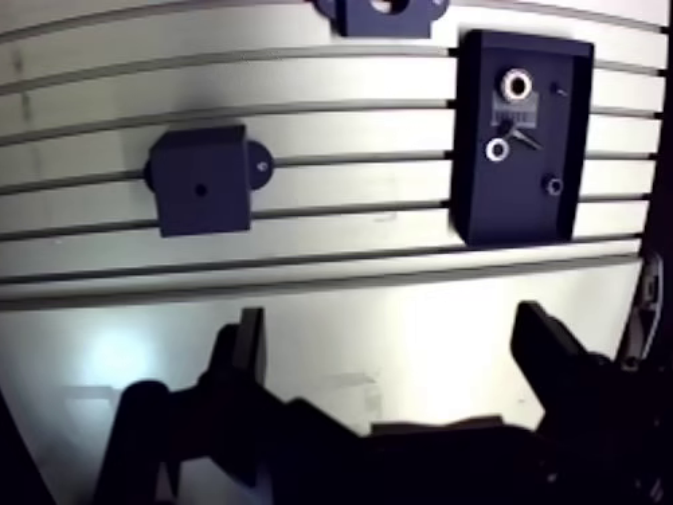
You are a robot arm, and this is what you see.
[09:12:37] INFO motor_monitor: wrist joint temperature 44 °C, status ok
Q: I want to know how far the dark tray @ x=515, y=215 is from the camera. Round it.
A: 0.52 m
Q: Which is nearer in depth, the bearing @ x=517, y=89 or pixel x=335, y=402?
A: The bearing @ x=517, y=89
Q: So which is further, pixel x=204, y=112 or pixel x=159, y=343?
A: Pixel x=159, y=343
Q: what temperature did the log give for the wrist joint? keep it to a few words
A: 44 °c
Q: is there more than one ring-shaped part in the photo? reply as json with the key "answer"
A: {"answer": "yes"}
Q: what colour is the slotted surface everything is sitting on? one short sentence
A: it's a pale silvery white.
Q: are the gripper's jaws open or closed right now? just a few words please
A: they're open
